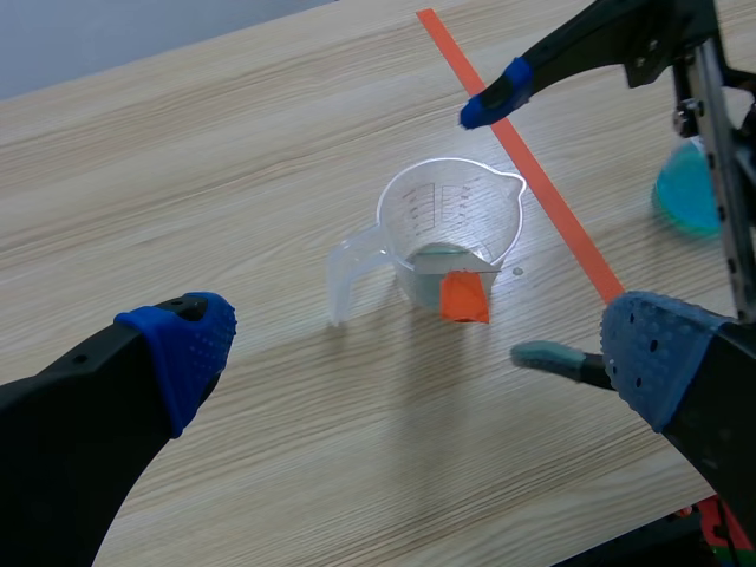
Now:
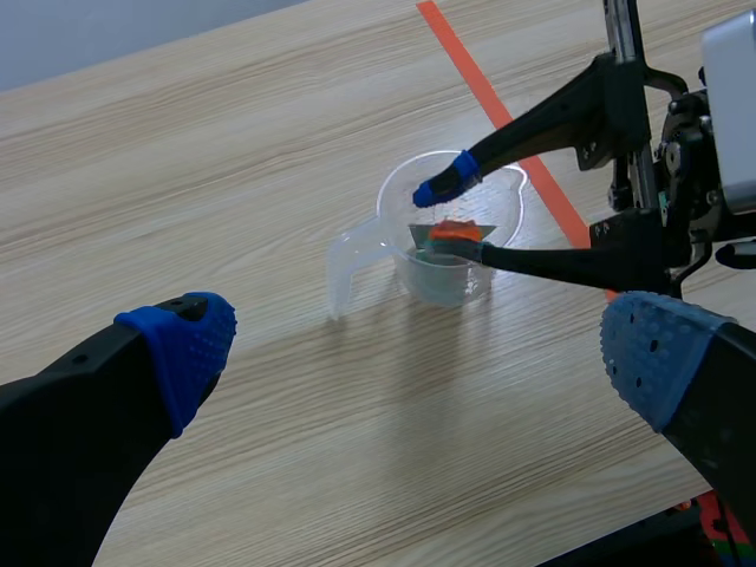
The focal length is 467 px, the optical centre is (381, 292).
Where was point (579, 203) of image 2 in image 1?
[577, 206]
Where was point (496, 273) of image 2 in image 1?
[496, 279]
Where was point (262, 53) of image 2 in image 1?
[263, 61]
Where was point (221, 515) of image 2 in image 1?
[221, 521]
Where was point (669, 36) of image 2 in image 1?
hidden
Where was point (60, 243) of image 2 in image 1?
[62, 250]
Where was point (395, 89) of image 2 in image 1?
[394, 96]
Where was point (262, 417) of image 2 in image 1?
[262, 423]
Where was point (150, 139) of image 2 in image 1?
[152, 146]
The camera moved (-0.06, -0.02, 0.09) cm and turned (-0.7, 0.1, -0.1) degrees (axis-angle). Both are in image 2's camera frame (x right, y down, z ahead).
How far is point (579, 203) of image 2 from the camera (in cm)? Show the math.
In image 1: (577, 206)
Lens distortion: small
Without the rotation = (577, 206) rotated by (0.7, -0.1, 0.1) degrees = (577, 200)
Shift in y = 200 - 203 = -3 px, too small to triangulate
Estimated depth ~ 39.1 cm
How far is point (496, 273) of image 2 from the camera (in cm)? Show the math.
In image 1: (496, 279)
Lens distortion: small
Without the rotation = (496, 279) rotated by (0.7, -0.1, 0.1) degrees = (495, 273)
Shift in x = 495 - 496 = -1 px, too small to triangulate
Estimated depth ~ 37.0 cm
